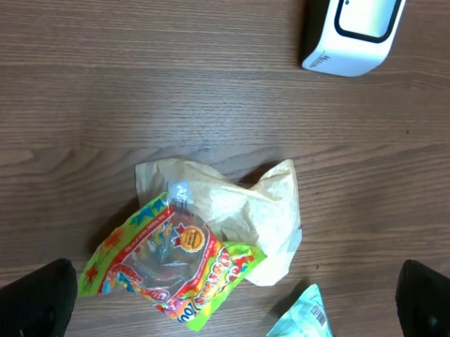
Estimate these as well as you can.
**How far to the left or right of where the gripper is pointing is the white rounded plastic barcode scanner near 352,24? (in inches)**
It comes to 5.2 in right.

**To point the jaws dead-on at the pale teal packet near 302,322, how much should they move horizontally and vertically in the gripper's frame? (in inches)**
Go 3.4 in right and 10.2 in down.

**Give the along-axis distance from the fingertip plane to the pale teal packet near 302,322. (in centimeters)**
Roughly 17.9 cm ahead of the tips.

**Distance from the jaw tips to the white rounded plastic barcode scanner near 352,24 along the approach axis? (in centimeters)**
Still 29.4 cm.

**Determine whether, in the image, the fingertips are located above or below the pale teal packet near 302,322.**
In the image, the fingertips are above the pale teal packet near 302,322.

